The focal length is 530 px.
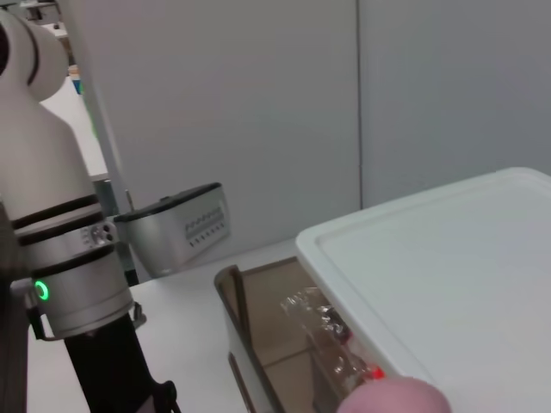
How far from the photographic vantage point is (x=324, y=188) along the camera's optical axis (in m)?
0.918

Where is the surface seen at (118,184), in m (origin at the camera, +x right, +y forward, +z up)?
(-0.215, 0.805, 0.026)

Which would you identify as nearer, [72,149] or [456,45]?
[72,149]

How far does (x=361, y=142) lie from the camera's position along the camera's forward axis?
902 mm

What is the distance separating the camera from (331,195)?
931 millimetres

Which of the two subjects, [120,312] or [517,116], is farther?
[517,116]

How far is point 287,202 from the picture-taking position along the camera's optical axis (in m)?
0.904

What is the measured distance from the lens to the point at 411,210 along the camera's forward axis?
0.407 meters

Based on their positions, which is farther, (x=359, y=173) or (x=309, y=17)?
(x=359, y=173)

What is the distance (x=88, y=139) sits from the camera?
4.342ft

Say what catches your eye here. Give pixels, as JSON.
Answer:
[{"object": "drawer", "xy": [259, 345]}]

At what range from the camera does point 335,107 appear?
33.07 inches

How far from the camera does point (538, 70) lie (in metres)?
0.568

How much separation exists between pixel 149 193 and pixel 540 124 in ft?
1.712

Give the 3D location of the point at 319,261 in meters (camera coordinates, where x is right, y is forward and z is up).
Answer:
(0.039, 0.355, -0.040)

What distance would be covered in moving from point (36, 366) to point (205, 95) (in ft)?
1.424

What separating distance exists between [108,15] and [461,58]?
43.7 cm

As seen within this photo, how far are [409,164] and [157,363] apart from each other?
47.5 cm
